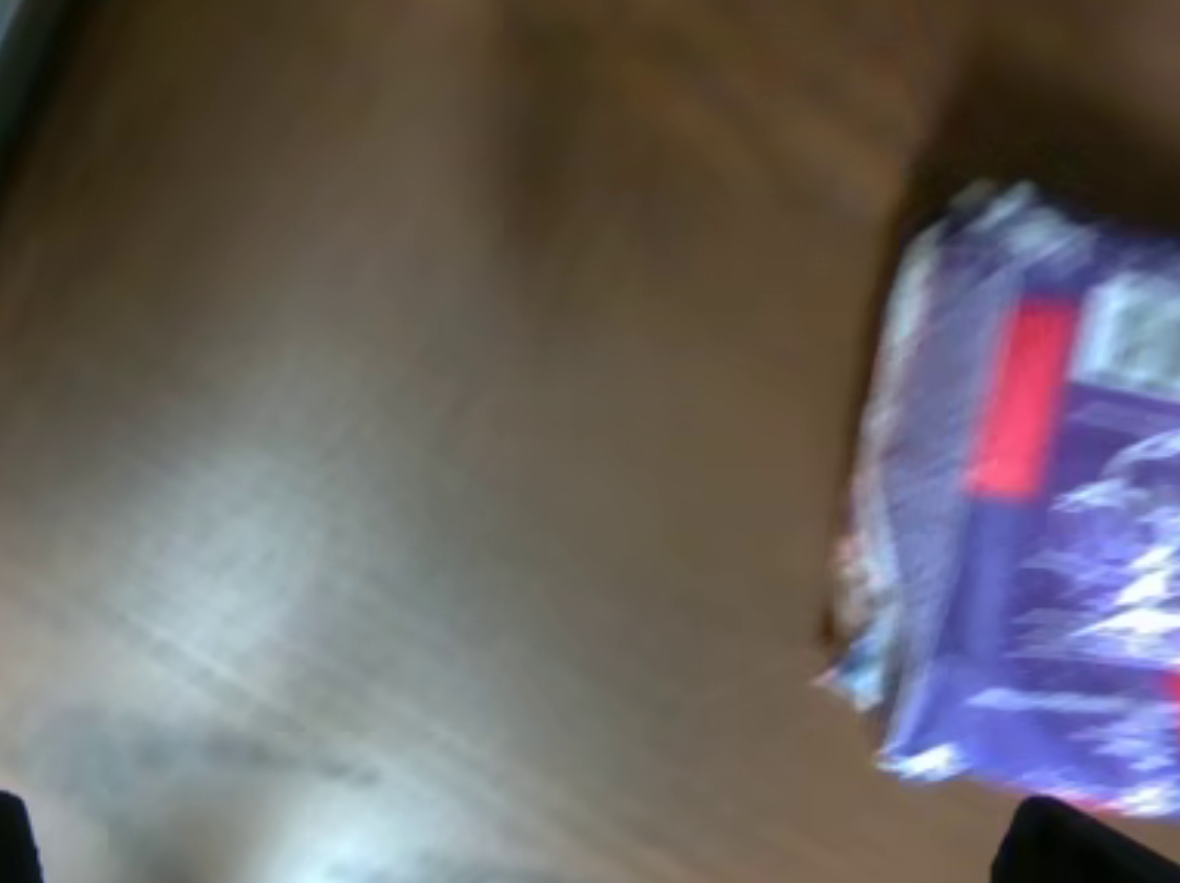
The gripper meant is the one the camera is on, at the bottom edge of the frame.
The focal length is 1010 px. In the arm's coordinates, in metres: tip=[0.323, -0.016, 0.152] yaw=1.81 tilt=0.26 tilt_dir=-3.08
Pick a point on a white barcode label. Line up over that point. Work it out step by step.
White barcode label: at (1172, 341)
Where the gripper would land: (477, 504)
Offset right in the image ~ 0.136 m
Offset up in the image ~ 0.045 m
Image right, in the arm's axes = (cos(yaw), sin(yaw)) = (cos(1.81), sin(1.81)) = (-0.237, 0.972)
Image up, in the arm's axes = (-sin(yaw), cos(yaw)) = (-0.972, -0.237)
Move = offset right * image right + offset up * image up = 0.136 * (-0.237, 0.972) + 0.045 * (-0.972, -0.237) = (-0.076, 0.122) m
Target = tip + move = (0.323, -0.016) + (-0.076, 0.122) = (0.247, 0.106) m
Length of the move = sqrt((-0.076)**2 + 0.122**2) = 0.144 m
Lined up already (within 0.02 m)? 0.144 >= 0.02, so no
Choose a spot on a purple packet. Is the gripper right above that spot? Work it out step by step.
Purple packet: at (1159, 563)
Where the gripper would land: (477, 504)
Offset right in the image ~ 0.137 m
Offset up in the image ~ 0.001 m
Image right, in the arm's axes = (cos(yaw), sin(yaw)) = (cos(1.81), sin(1.81)) = (-0.237, 0.972)
Image up, in the arm's axes = (-sin(yaw), cos(yaw)) = (-0.972, -0.237)
Move = offset right * image right + offset up * image up = 0.137 * (-0.237, 0.972) + 0.001 * (-0.972, -0.237) = (-0.033, 0.133) m
Target = tip + move = (0.323, -0.016) + (-0.033, 0.133) = (0.290, 0.117) m
Length of the move = sqrt((-0.033)**2 + 0.133**2) = 0.137 m
Lined up (within 0.02 m)? 0.137 >= 0.02, so no
